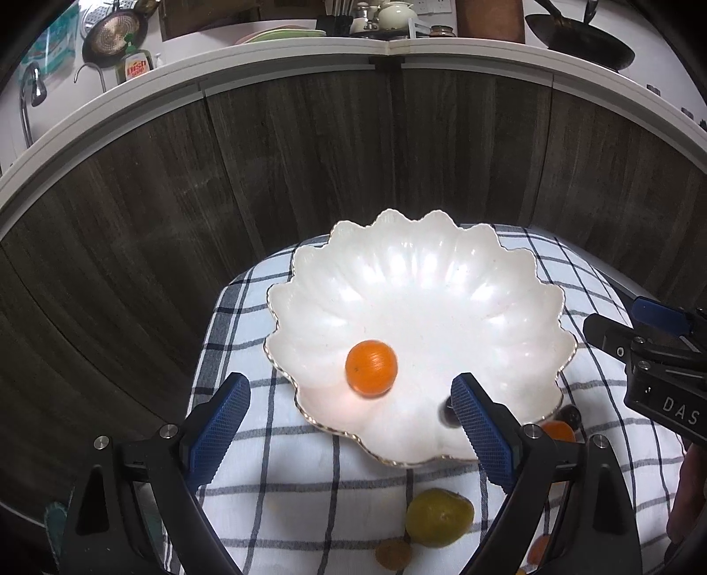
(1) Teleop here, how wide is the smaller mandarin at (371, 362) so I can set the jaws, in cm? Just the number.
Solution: 4.3
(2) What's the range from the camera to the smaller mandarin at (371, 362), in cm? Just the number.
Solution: 21.0
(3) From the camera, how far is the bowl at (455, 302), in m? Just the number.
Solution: 0.295
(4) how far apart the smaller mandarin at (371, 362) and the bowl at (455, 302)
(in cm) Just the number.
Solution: 14.2
